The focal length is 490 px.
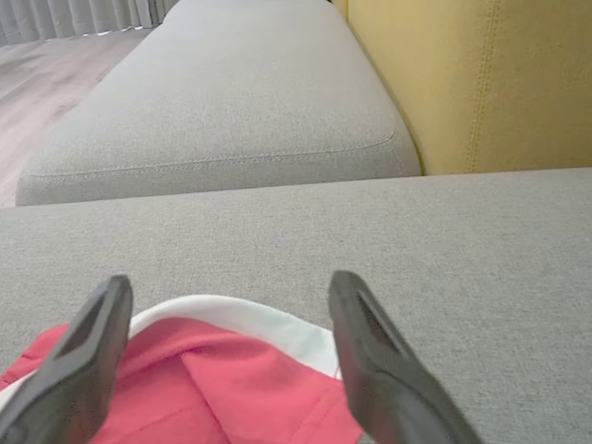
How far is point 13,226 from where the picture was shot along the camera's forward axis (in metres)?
0.431

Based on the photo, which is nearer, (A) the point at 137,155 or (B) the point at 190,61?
(A) the point at 137,155

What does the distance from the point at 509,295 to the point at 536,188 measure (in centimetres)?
15.9

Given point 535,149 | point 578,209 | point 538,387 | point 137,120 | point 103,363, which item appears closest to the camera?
point 103,363

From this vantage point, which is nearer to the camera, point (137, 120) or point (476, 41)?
point (476, 41)

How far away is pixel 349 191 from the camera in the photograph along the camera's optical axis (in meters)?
0.445

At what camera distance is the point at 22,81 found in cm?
252.3

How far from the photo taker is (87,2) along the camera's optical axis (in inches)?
136.42

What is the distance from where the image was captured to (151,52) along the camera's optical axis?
1.062m

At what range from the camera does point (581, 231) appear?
36.6 cm

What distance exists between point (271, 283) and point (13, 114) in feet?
7.070

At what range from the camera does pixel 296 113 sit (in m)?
0.677

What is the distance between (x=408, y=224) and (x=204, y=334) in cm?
23.4

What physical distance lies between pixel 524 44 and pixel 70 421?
21.55 inches

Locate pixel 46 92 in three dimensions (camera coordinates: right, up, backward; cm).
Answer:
(-122.9, 64.6, -229.5)

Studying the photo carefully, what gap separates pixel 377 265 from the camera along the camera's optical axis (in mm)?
332

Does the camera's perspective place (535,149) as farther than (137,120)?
No

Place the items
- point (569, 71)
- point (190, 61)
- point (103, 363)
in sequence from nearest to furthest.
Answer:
point (103, 363), point (569, 71), point (190, 61)

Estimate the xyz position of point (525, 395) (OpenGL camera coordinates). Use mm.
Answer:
(108, -83, -245)

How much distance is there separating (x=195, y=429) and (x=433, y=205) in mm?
297

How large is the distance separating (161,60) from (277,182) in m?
0.498

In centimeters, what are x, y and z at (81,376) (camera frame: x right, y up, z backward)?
(-3.5, -2.6, -7.5)

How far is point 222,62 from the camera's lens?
890 millimetres
